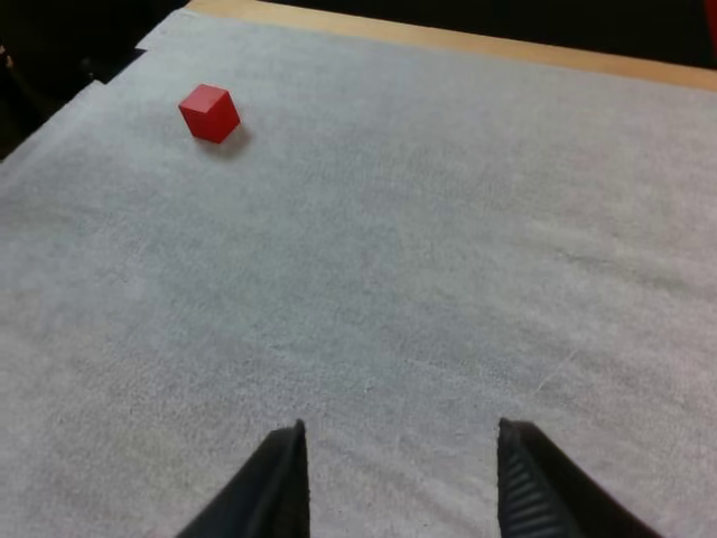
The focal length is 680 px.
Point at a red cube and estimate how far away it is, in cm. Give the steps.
Pixel: (210, 114)
Opposite edges: (197, 87), (223, 139)
Size in the image = √((223 − 197)² + (139 − 87)²) = 58 px
True size ≈ 5.8 cm
Depth = focal length × true size / size in the image = 680 × 5.8 / 58 = 68.0 cm
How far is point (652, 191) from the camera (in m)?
0.560
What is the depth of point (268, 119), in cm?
72.5
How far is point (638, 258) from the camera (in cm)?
52.2
